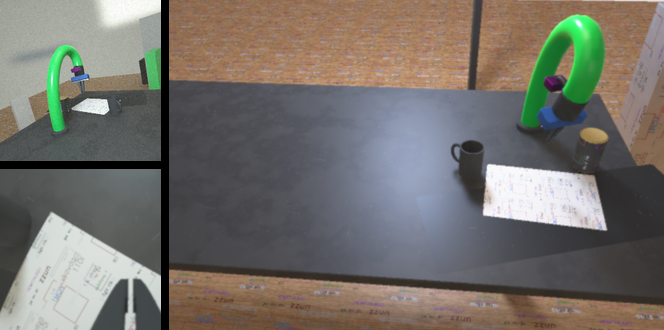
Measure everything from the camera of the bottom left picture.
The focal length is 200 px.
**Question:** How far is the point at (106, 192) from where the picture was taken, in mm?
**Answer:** ~266mm

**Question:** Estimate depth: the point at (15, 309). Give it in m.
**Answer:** ~0.292m

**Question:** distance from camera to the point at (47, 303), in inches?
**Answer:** ~10.9in

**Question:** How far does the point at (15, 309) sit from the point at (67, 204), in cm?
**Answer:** ~17.4cm

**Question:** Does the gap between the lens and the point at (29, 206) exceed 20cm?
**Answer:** yes

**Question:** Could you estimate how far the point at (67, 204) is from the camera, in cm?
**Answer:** ~28.0cm

